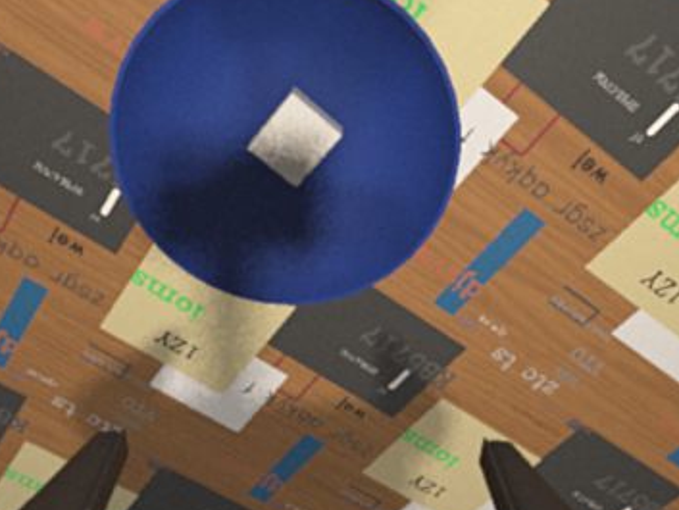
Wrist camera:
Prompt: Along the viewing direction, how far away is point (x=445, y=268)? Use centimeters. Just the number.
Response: 37.1

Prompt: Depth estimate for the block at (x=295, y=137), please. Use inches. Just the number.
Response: 11.8

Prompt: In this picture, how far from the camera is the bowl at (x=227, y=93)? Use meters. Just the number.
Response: 0.310

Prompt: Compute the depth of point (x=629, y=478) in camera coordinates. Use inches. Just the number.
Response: 18.3

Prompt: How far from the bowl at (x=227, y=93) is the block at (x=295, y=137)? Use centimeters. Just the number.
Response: 5.1

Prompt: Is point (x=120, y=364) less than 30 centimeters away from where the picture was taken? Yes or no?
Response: No.

